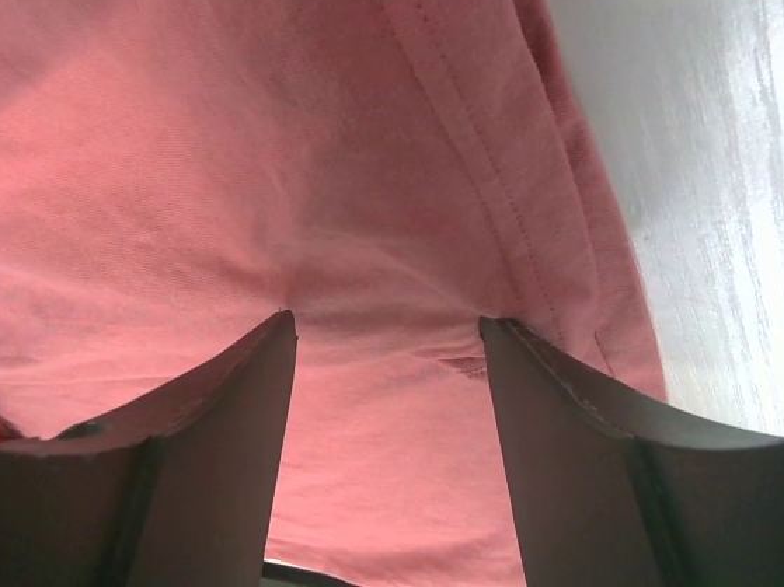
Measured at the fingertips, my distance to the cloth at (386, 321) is 0.8 centimetres.
